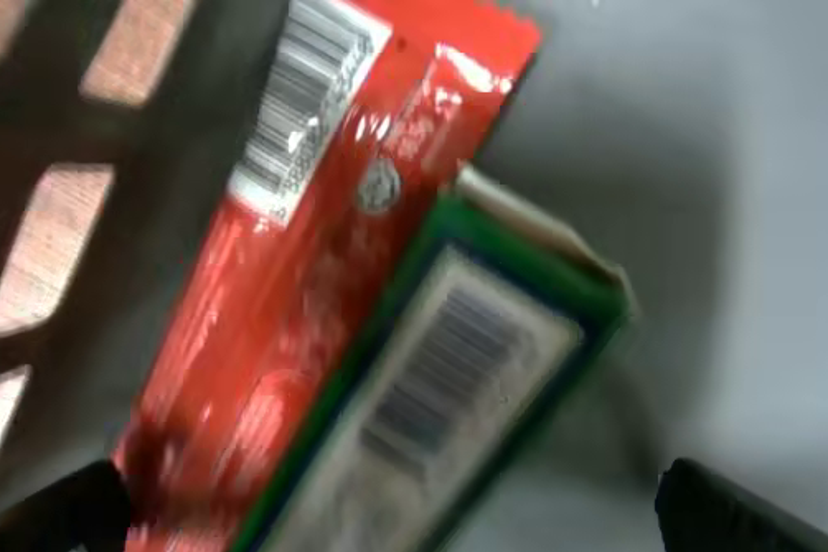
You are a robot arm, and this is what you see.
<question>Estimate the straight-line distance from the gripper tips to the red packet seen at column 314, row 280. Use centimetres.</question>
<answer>3.9 cm</answer>
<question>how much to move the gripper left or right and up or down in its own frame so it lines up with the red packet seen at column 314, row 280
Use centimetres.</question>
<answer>left 1.3 cm, up 3.4 cm</answer>
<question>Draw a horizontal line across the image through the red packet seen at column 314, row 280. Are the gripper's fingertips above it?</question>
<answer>no</answer>
